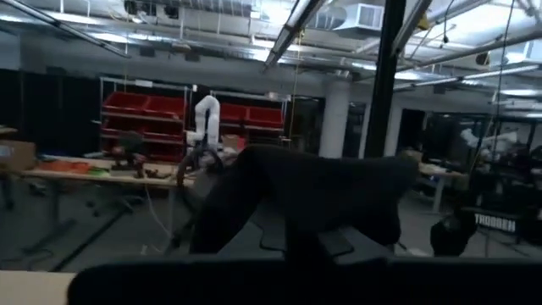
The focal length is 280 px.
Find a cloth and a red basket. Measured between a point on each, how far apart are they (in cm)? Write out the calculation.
Cloth: pixel (334, 194), depth ≈ 10.3 cm
Red basket: pixel (123, 102), depth ≈ 343.8 cm
Difference across the image ≈ 203.1 cm
Depth difference = 343.8 - 10.3 = 333.5 cm
Straight-line distance = √(difference across the image² + depth difference²) = √(203.1² + 333.5²) = 390.5 cm
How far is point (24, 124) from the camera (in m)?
3.39
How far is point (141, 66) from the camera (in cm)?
394.1
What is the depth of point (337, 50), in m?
3.66
